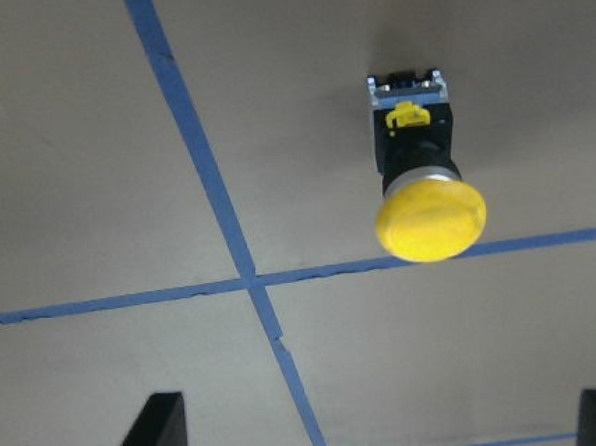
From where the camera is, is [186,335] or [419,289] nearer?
[419,289]

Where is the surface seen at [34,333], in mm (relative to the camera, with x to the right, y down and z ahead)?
(-152, 64, 383)

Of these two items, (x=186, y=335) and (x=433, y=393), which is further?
(x=433, y=393)

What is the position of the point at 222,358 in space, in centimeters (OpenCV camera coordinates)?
(-4.6, 8.4, 40.5)

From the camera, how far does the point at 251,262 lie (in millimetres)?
342

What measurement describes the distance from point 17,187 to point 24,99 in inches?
1.99

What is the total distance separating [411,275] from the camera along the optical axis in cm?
35.0

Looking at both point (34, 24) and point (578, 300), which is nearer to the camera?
point (34, 24)

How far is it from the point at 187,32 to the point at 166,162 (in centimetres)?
6.5

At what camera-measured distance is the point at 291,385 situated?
42.7 cm

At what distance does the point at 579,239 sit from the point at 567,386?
151 mm

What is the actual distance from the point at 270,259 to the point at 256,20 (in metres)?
0.134

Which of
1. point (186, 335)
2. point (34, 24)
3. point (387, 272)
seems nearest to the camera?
point (34, 24)

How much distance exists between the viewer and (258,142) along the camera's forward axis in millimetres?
286

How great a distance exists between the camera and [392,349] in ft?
1.310

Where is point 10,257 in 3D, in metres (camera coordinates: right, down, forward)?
(-0.145, 0.017, 0.337)

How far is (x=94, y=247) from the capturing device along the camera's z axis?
13.10 inches

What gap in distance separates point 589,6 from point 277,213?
6.33 inches

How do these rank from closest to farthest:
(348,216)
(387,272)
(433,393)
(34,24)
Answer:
(34,24), (348,216), (387,272), (433,393)

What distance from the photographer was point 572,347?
40.1cm

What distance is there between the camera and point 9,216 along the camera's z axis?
0.317 m

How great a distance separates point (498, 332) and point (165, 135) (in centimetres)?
23.1

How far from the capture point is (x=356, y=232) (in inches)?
12.82
